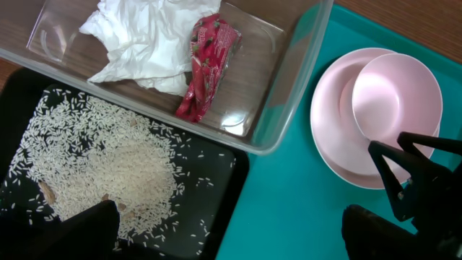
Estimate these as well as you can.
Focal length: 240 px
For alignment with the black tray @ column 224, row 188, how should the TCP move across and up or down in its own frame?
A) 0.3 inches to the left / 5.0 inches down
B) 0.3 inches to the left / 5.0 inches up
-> A) 0.3 inches to the left / 5.0 inches down
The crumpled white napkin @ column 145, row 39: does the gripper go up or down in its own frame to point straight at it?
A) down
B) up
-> B) up
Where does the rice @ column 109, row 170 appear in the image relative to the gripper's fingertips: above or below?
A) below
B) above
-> B) above
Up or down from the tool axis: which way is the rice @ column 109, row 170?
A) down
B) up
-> A) down
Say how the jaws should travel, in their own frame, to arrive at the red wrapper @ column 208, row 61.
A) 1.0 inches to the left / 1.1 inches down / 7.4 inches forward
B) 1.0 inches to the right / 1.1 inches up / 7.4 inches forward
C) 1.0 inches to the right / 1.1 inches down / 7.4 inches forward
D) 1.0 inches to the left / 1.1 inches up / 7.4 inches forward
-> D) 1.0 inches to the left / 1.1 inches up / 7.4 inches forward
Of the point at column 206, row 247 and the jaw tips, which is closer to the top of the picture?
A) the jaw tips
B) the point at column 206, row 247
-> A) the jaw tips
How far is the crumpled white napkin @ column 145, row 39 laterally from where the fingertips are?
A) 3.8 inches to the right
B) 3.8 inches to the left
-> B) 3.8 inches to the left
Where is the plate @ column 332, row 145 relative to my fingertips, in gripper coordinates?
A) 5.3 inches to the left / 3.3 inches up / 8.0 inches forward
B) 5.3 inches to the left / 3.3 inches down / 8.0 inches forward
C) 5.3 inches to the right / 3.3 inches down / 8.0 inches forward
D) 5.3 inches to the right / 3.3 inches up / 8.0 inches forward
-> C) 5.3 inches to the right / 3.3 inches down / 8.0 inches forward
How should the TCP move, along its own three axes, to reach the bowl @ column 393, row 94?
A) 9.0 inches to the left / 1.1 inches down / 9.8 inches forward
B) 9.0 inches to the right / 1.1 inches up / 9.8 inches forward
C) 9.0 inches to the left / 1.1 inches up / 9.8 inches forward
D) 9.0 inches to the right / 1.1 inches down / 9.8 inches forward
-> D) 9.0 inches to the right / 1.1 inches down / 9.8 inches forward
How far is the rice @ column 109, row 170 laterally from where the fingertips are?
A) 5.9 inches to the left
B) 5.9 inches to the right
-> A) 5.9 inches to the left
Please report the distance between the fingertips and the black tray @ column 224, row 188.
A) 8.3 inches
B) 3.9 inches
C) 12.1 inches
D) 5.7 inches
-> A) 8.3 inches
